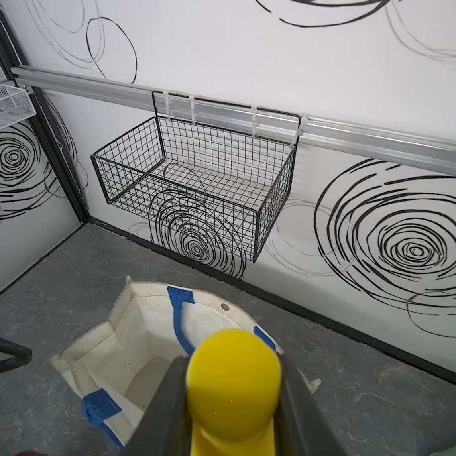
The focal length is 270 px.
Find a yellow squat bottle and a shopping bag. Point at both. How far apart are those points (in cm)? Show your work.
Yellow squat bottle: pixel (234, 367), depth ≈ 7.8 cm
Shopping bag: pixel (112, 365), depth ≈ 41.4 cm
Difference across the image ≈ 25.4 cm
Depth difference = 41.4 − 7.8 = 33.6 cm
Total distance = √(difference across the image² + depth difference²) = √(25.4² + 33.6²) = 42.1 cm
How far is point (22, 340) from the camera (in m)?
0.594
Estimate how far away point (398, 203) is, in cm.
41.9
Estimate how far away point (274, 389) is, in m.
0.075
